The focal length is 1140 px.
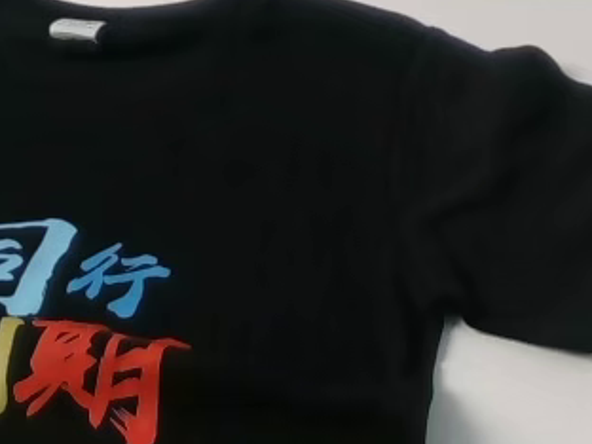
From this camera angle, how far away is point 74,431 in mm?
444

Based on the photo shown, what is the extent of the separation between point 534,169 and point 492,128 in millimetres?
31

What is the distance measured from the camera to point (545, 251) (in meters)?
0.507

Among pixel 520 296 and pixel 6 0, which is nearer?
pixel 520 296

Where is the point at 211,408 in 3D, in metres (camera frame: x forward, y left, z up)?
(0.449, 0.034, -0.074)

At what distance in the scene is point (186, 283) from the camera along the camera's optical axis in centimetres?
50.1

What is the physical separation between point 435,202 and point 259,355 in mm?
121

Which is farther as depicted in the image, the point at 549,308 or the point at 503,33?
the point at 503,33

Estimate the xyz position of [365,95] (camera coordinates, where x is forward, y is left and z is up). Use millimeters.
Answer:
(592, -35, 64)

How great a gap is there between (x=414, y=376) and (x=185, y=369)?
93 mm

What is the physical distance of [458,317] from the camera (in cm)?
48.4

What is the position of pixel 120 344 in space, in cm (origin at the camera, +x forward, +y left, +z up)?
(47.1, 7.3, -5.1)

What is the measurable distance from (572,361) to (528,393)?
2.5cm

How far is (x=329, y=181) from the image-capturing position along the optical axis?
0.547 metres

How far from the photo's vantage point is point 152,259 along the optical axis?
20.19 inches

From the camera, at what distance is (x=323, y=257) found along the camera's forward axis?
0.510 m

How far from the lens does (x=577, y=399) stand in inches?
17.78

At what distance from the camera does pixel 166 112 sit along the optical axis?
0.588m

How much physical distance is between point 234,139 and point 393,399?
18.1cm

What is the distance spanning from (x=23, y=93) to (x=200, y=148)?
0.107 metres
